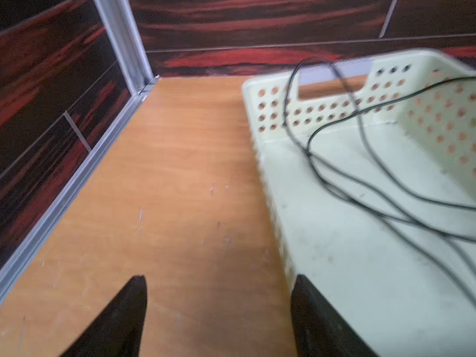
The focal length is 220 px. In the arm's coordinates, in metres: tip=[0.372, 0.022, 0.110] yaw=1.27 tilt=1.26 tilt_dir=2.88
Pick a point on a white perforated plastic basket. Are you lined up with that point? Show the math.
White perforated plastic basket: at (447, 138)
Going straight down, the gripper lands at: (231, 339)
Offset right in the picture ≈ 0.236 m
Offset up in the picture ≈ 0.145 m
Picture right, in the arm's axes = (cos(yaw), sin(yaw)) = (cos(1.27), sin(1.27)) = (0.296, 0.955)
Picture up, in the arm's axes = (-sin(yaw), cos(yaw)) = (-0.955, 0.296)
Move = offset right × picture right + offset up × picture up = 0.236 × (0.296, 0.955) + 0.145 × (-0.955, 0.296) = (-0.069, 0.268) m
Target = tip + move = (0.372, 0.022) + (-0.069, 0.268) = (0.303, 0.290) m
Distance to move = √((-0.069)² + 0.268²) = 0.277 m
Lined up (within 0.02 m)? 0.277 ≥ 0.02, so no
